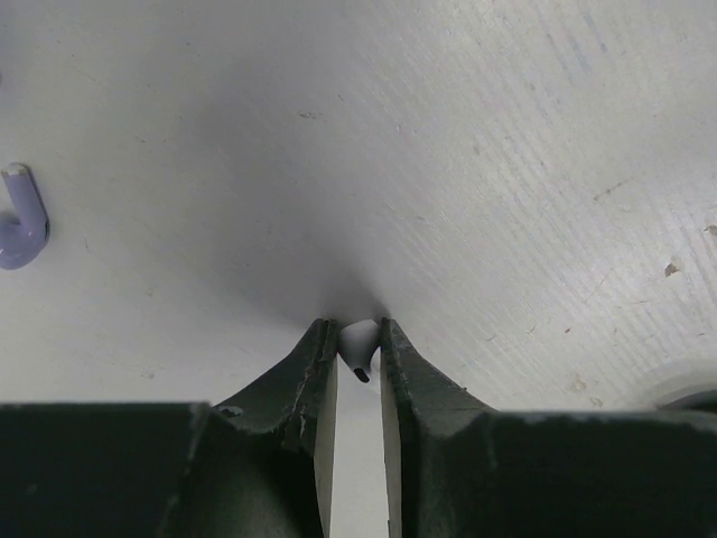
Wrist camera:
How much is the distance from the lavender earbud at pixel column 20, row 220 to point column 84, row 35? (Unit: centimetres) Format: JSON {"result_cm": 6}
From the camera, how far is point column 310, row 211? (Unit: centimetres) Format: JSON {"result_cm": 13}
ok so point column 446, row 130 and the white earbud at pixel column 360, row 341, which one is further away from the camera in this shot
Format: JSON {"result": "white earbud at pixel column 360, row 341"}
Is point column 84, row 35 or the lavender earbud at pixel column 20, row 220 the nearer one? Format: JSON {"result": "point column 84, row 35"}
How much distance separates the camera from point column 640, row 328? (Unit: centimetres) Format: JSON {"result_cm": 15}
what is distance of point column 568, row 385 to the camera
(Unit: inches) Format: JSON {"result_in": 6}
